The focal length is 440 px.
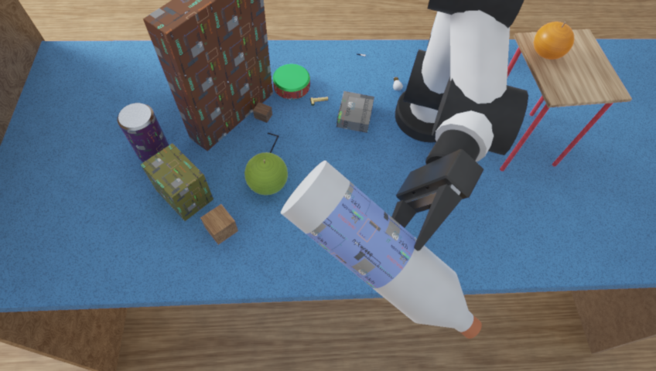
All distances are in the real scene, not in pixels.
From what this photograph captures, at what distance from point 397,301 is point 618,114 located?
81.3cm

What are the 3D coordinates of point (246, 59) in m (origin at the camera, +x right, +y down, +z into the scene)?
(-0.159, -0.247, 0.856)

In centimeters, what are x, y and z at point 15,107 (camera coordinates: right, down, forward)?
(-68.7, -17.1, 96.4)

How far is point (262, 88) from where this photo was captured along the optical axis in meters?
0.964

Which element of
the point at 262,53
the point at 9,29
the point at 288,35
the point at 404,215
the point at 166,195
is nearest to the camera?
the point at 404,215

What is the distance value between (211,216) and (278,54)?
1.568 feet

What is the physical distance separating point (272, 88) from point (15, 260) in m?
0.612

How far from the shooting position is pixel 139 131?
0.809m

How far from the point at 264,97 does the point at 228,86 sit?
0.142 metres

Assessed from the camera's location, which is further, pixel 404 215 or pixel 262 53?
pixel 262 53

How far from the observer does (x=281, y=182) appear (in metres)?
0.840

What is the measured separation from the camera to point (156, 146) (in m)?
0.865

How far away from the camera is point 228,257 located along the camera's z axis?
81.2cm

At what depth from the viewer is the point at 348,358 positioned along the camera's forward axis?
4.903ft

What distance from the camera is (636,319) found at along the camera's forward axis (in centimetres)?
132.3

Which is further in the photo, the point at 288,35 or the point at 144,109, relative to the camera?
the point at 288,35

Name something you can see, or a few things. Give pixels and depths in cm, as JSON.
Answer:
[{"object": "can", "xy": [291, 81], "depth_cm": 98.9}, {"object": "block", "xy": [262, 112], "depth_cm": 95.2}, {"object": "box", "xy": [178, 182], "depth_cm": 77.8}]

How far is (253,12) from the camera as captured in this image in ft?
2.606
